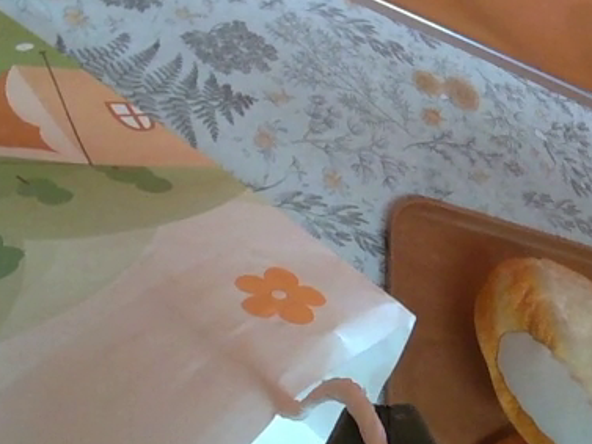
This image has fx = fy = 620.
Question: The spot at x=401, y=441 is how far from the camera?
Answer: Roughly 0.075 metres.

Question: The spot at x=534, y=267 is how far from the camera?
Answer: Roughly 0.373 metres.

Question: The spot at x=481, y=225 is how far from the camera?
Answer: Roughly 0.491 metres.

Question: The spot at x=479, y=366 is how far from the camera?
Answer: Roughly 0.430 metres.

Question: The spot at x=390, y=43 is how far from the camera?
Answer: Roughly 0.560 metres.

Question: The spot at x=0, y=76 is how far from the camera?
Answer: Roughly 0.251 metres.

